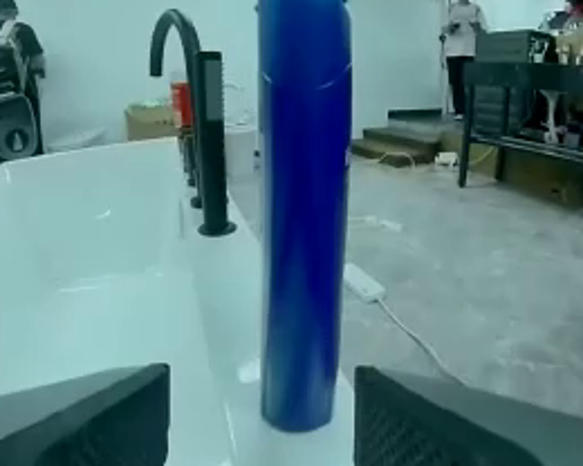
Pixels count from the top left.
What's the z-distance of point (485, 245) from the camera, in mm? approx. 1499 millimetres
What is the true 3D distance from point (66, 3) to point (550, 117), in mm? approx. 3775 millimetres
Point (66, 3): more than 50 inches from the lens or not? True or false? true
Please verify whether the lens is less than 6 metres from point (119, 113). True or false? true
